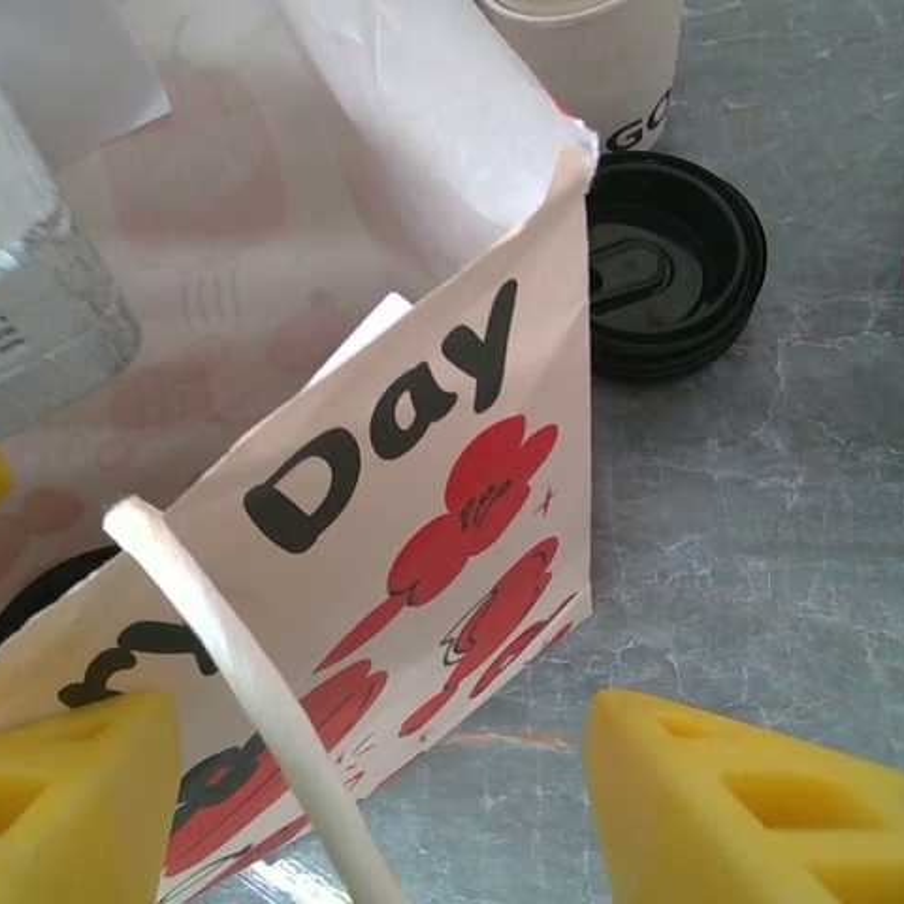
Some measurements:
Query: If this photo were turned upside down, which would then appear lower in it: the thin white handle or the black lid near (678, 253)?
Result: The black lid.
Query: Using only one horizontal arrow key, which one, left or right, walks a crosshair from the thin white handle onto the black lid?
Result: Right.
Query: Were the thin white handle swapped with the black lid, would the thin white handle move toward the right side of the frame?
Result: Yes.
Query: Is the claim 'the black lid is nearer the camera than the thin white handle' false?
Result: Yes.
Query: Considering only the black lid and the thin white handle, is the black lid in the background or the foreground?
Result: The background.
